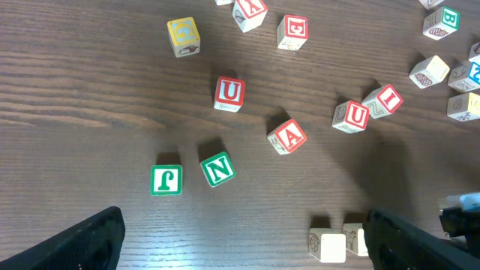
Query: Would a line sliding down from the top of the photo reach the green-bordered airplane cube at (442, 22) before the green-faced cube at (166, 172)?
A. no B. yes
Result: B
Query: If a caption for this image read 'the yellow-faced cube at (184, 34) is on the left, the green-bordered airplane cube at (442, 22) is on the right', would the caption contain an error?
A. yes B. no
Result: B
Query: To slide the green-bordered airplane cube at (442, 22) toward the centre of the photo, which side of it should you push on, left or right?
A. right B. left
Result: A
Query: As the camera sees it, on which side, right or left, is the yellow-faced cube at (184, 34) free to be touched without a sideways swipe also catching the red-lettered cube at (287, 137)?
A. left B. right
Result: A
